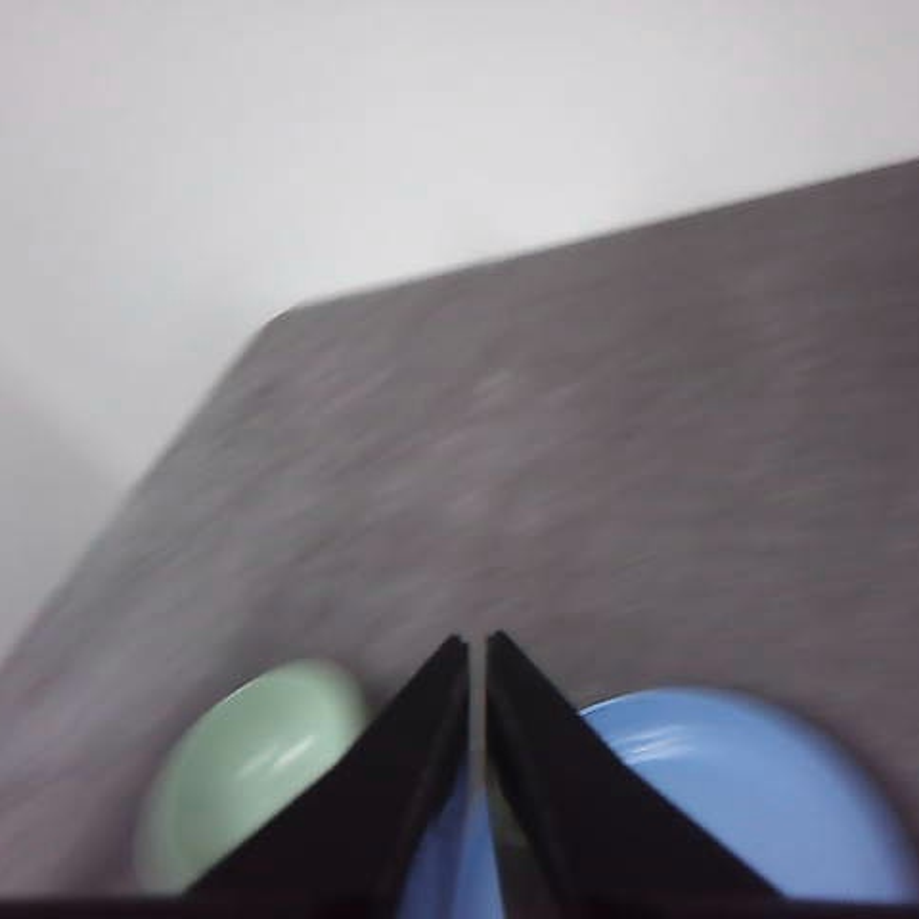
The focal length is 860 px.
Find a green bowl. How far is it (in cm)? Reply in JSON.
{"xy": [272, 738], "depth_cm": 54.4}
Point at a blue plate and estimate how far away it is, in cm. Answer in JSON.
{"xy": [745, 766], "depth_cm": 39.6}
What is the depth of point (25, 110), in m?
0.936
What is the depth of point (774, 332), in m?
0.603
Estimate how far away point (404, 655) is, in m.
0.557
